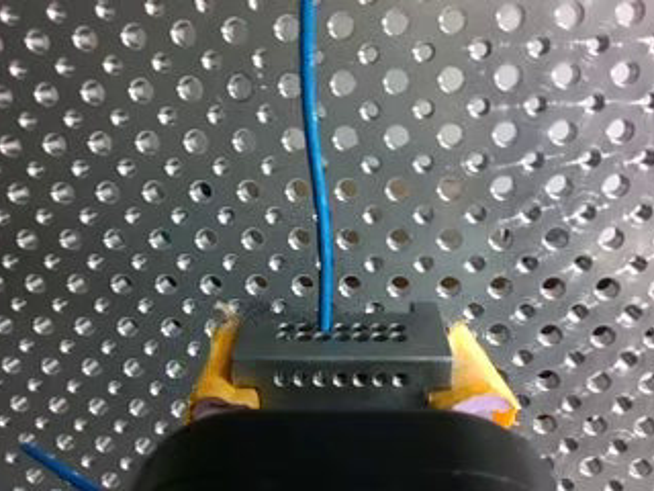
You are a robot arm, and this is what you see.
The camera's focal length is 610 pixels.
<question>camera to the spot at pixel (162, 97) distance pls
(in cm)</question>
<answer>24.4 cm</answer>
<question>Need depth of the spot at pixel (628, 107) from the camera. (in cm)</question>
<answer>22.3 cm</answer>
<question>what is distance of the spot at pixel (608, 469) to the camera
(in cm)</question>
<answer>26.1 cm</answer>
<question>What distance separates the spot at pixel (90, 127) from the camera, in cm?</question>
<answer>25.2 cm</answer>
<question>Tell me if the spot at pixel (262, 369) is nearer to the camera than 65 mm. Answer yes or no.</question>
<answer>no</answer>
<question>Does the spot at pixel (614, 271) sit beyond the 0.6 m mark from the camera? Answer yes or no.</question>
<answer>no</answer>
